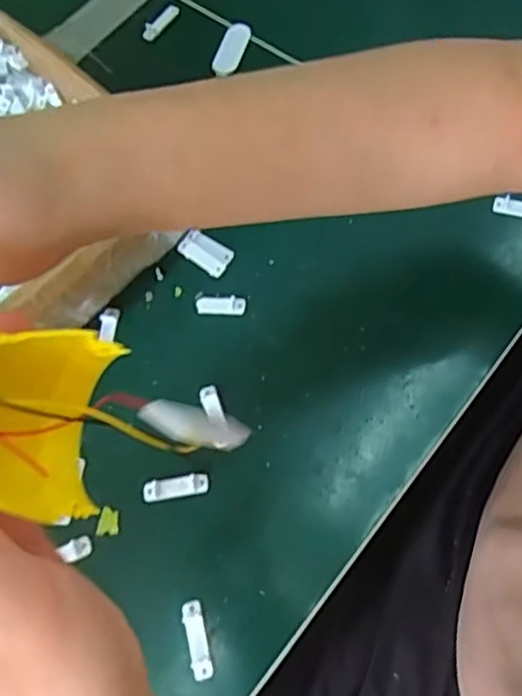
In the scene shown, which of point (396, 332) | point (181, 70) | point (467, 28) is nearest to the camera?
point (396, 332)

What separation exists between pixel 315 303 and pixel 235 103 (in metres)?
0.215

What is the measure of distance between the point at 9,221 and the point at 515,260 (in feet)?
1.136

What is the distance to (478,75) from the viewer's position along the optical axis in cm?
26.6

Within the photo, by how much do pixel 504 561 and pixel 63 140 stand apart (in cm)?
33.9

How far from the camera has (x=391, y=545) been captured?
0.450 metres

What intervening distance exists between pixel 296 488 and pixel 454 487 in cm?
13.0

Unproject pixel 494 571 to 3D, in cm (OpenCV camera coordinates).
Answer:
(14.2, 13.6, 39.3)

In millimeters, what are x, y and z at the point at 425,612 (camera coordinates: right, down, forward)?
(110, 176, 434)

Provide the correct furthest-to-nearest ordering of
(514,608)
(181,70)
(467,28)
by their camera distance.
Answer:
(467,28) → (181,70) → (514,608)

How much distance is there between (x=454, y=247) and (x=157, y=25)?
29.6cm

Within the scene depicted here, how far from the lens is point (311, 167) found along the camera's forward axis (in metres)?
0.247

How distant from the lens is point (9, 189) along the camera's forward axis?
0.174 meters

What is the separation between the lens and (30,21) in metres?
1.506

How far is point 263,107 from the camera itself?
0.228 m

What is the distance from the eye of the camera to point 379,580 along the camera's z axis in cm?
44.6

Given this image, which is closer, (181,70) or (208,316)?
(208,316)

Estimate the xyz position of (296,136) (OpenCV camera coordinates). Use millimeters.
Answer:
(13, -76, 232)

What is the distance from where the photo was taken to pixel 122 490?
0.392 metres

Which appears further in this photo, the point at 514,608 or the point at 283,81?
the point at 514,608

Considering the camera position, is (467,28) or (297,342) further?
(467,28)

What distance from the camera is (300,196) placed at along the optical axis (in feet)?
0.847

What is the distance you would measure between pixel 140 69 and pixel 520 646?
1.580 feet
